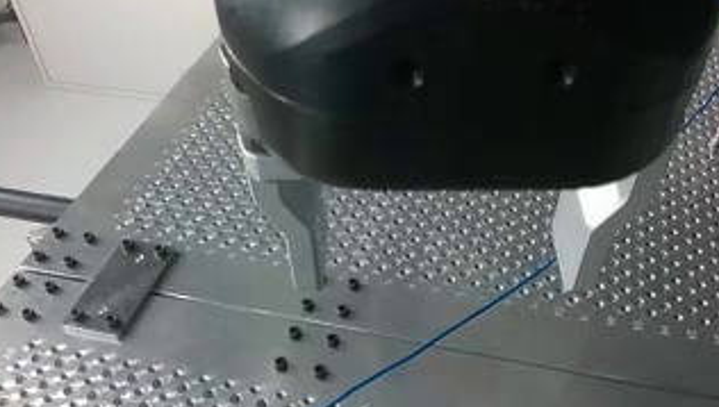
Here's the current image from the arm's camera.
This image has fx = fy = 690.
Operator: Does the spot at pixel x=544, y=198 or the spot at pixel x=508, y=353 sit farther from the camera?
Options: the spot at pixel x=544, y=198 | the spot at pixel x=508, y=353
Robot: the spot at pixel x=544, y=198
Operator: Could you check if the spot at pixel x=21, y=196 is closer to the camera than 47 in?
Options: No | Yes
Robot: Yes
Operator: What's the distance to the spot at pixel x=590, y=351 from the camera position?
Options: 85.8 in | 41.4 in | 20.0 in
Robot: 20.0 in
Operator: Find the distance between the spot at pixel x=64, y=248 and the camera.
Options: 34.0 in | 24.1 in
Robot: 24.1 in
Operator: Tell me the distance from the camera to the spot at pixel x=704, y=328.
Options: 20.4 in | 12.9 in
Robot: 20.4 in
Operator: Let me know the depth of the spot at pixel x=417, y=369.
Options: 19.8 in | 28.6 in
Robot: 19.8 in
